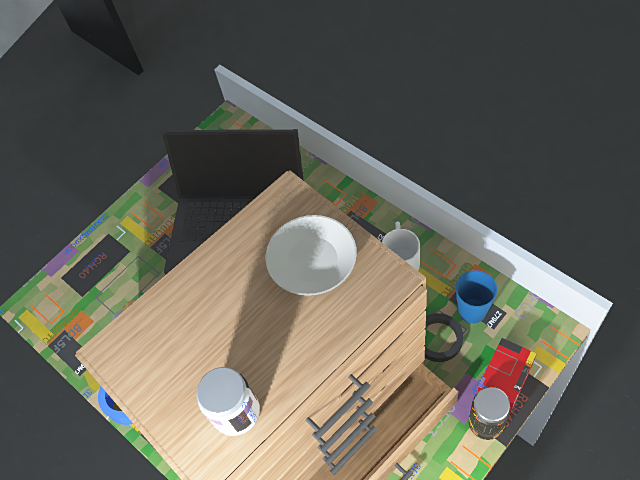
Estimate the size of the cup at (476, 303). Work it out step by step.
True size ~ 11.1 cm
Opposite edges: (476, 270), (476, 322)
Apparent size = 322 - 270 = 52 px
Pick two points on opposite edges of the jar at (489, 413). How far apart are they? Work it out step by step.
True size ~ 6.5 cm
Opposite edges: (471, 407), (506, 419)
Apparent size = sqrt((506 - 471)**2 + (419 - 407)**2) = 37 px
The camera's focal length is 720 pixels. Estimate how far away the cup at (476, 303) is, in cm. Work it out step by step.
Depth = focal length * true size / apparent size = 720 * 11.1 / 52 = 153.7 cm
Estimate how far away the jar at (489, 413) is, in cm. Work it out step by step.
Depth = focal length * true size / apparent size = 720 * 6.5 / 37 = 126.5 cm
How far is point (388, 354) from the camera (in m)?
1.216
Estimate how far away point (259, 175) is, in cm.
170.7
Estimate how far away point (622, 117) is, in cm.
289.3
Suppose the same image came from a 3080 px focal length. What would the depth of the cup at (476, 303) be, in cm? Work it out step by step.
Depth = focal length * true size / apparent size = 3080 * 11.1 / 52 = 657.5 cm
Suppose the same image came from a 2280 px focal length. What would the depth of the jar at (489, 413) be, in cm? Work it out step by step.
Depth = focal length * true size / apparent size = 2280 * 6.5 / 37 = 400.5 cm
